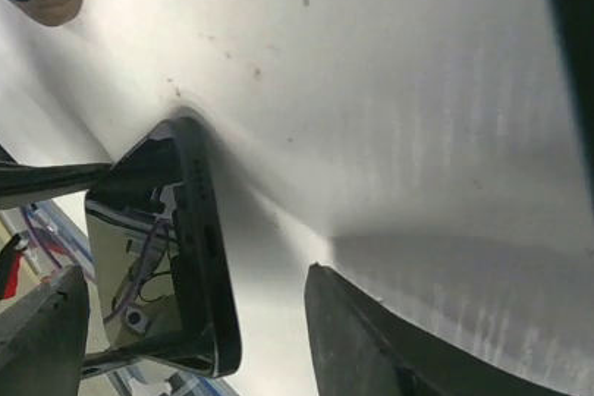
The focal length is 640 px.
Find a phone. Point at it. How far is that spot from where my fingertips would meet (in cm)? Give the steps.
Where the fingertips would meet: at (199, 271), depth ≈ 14.9 cm
Phone: at (154, 222), depth ≈ 18.6 cm
Forward = object depth − fingertip depth = 18.6 − 14.9 = 3.7 cm
Right of the fingertips ≈ -1.3 cm
Down from the fingertips ≈ -1.0 cm
Total distance = √(forward² + right² + down²) = √(3.7² + (-1.3)² + (-1.0)²) = 4.0 cm
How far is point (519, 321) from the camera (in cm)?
10.8
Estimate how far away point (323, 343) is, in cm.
12.7
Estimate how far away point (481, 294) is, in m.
0.113
